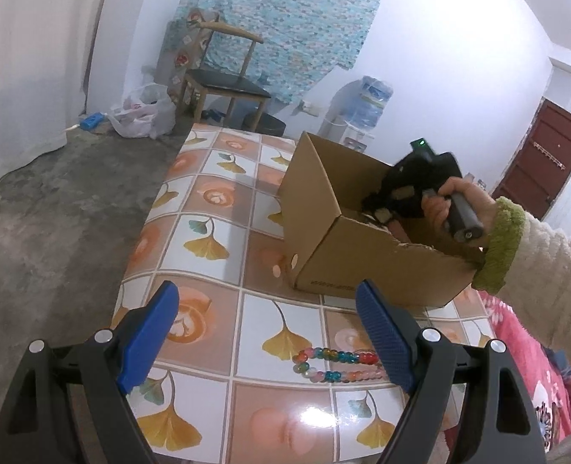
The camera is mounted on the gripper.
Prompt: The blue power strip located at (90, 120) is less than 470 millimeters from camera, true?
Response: no

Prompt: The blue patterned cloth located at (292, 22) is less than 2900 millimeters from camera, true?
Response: yes

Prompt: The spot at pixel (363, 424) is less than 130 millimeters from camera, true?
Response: no

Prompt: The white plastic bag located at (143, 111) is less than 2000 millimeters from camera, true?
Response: yes

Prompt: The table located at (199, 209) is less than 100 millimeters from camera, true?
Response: no

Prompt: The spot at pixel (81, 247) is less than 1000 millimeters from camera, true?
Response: yes

